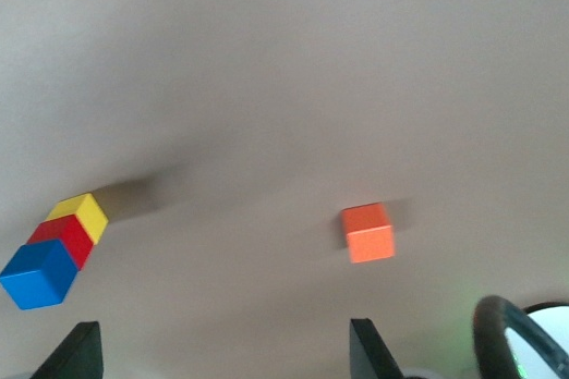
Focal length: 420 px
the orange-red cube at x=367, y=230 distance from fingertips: 37cm
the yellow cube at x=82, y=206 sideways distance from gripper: Left: 19cm
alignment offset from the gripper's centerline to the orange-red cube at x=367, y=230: Right: 15cm, then down: 5cm
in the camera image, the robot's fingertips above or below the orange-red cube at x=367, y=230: Below
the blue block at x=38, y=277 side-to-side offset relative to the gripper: Left: 20cm
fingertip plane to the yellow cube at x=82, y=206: 35cm
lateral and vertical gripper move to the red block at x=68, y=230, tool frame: Left: 19cm, then down: 4cm
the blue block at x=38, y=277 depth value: 41cm
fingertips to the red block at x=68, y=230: 37cm
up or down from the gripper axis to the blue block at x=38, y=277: Down
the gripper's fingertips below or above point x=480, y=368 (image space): Above
